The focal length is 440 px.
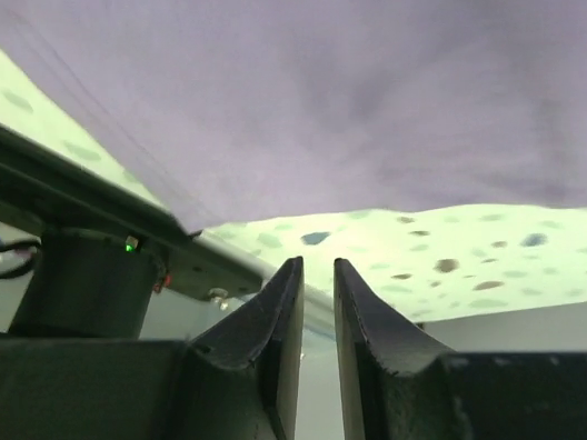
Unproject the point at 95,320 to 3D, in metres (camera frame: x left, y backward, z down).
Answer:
(0.097, -0.221, 0.049)

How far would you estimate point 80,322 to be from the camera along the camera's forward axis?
0.711 ft

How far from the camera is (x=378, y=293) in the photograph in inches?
12.71

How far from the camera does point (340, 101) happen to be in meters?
0.15

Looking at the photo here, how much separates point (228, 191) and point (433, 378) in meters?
0.19

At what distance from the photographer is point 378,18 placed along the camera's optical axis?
4.86 inches

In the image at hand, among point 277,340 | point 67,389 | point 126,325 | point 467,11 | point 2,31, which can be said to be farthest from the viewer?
point 126,325

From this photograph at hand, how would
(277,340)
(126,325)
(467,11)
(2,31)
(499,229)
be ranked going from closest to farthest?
1. (277,340)
2. (467,11)
3. (2,31)
4. (499,229)
5. (126,325)

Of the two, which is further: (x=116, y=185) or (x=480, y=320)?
(x=480, y=320)

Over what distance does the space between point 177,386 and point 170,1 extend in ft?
0.40

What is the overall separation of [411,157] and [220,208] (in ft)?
0.35

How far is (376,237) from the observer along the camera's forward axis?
24.5 cm

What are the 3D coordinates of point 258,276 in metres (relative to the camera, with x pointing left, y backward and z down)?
(0.024, -0.308, 0.039)

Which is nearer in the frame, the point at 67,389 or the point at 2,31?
the point at 67,389

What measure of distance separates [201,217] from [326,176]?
0.08 meters

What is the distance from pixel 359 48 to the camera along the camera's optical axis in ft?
0.44

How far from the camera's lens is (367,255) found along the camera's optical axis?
26.6cm

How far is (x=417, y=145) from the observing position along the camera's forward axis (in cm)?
16.9

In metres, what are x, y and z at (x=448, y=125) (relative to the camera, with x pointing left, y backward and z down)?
(-0.057, -0.156, -0.035)

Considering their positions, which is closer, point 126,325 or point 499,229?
point 499,229

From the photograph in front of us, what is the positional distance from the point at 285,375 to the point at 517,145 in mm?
123

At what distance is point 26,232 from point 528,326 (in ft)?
1.21

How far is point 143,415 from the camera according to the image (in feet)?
0.11
